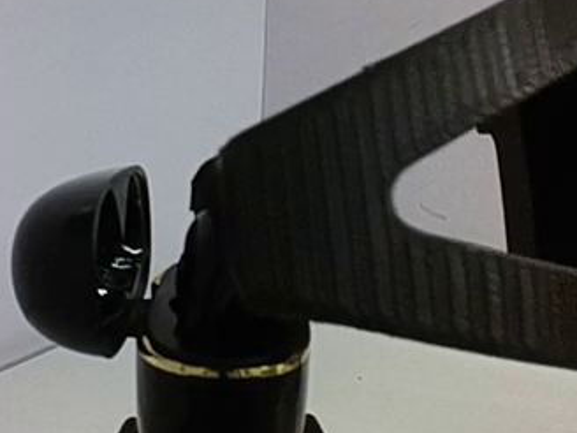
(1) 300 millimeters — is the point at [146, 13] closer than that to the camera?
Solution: No.
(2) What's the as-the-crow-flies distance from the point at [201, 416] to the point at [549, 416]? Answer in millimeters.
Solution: 628
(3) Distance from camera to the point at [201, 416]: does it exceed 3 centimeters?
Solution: Yes.
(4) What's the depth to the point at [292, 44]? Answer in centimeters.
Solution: 89.4
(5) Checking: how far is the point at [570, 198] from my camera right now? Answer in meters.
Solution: 0.096
